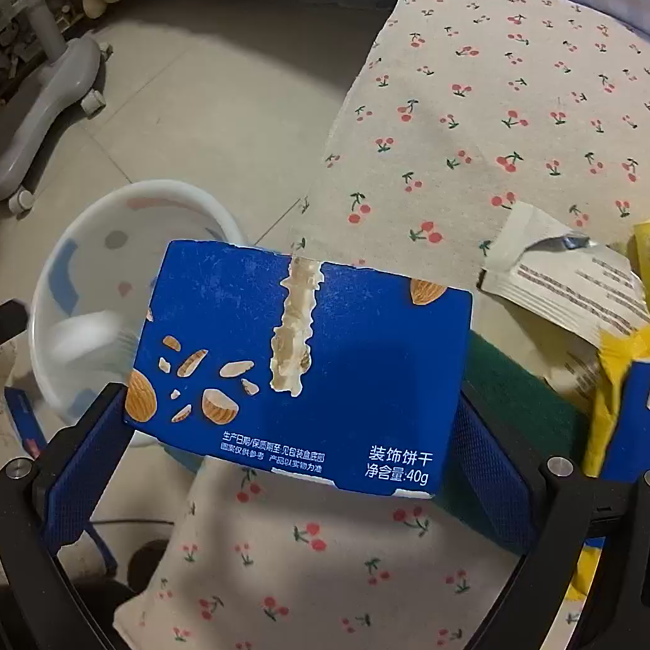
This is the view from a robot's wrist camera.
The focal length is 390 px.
### How much is the width of the blue biscuit box?
Options: 4 in | 2 in
2 in

### hey which is further back, the cherry-print cloth or the torn white wrapper
Options: the cherry-print cloth | the torn white wrapper
the cherry-print cloth

### Depth to the blue biscuit box, please.
Options: 4 in | 1 in | 2 in | 7 in
4 in

### Measure the cherry-print cloth at (508, 100) to the blue biscuit box at (297, 371), straight line.
Options: 2 in | 18 in | 4 in | 9 in
9 in

### I need the actual distance from the white bin at (86, 270) to the torn white wrapper at (565, 277), not the on-screen one.
Options: 27 in | 13 in
13 in

